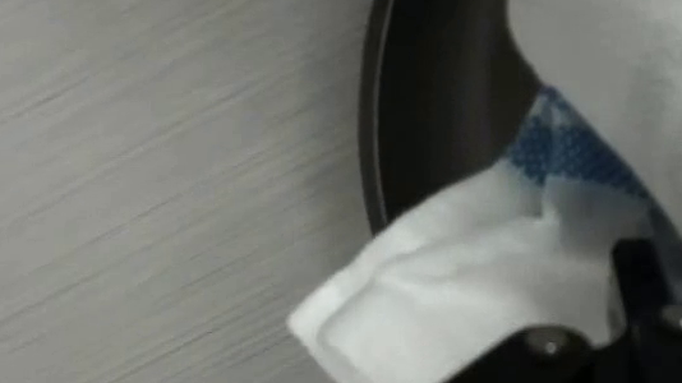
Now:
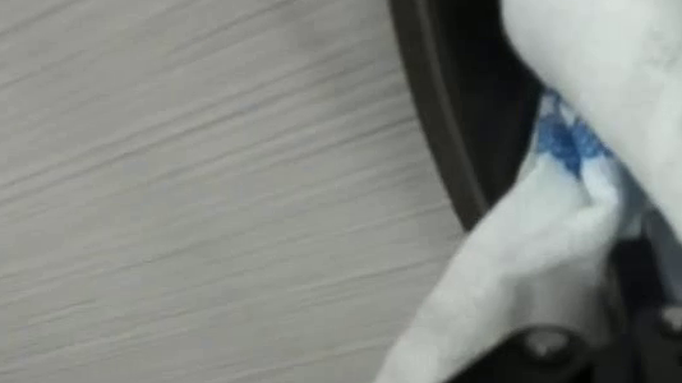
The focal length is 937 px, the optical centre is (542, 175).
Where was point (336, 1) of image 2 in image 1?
[268, 260]
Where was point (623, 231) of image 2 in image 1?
moved
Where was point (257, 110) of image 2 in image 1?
[213, 336]
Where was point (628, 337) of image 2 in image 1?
on the gripper
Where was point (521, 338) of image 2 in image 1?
on the gripper
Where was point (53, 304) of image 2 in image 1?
out of view
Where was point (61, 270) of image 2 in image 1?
out of view
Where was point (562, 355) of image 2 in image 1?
on the gripper
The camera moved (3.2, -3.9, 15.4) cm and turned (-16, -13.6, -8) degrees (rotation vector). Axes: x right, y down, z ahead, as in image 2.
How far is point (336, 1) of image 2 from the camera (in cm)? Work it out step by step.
Same point in image 1: (268, 260)
Lens distortion: small
Without the rotation = (268, 260) rotated by (16, 13.6, 8) degrees = (505, -26)
Shift in x = 505 - 336 = 169 px
Pixels from centre = 505 - 542 = -37 px
Depth = (focal length * move right - pixels from centre * move ahead) / shift = (937 * 3.2 - (-37) * 15.4) / 169 = (2998.4 - (-569.8)) / 169 = 3568.2 / 169 = 21.1 cm
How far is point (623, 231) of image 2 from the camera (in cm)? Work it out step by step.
Same point in image 1: it moved, so can't triangulate
Estimated depth ~ 16.2 cm
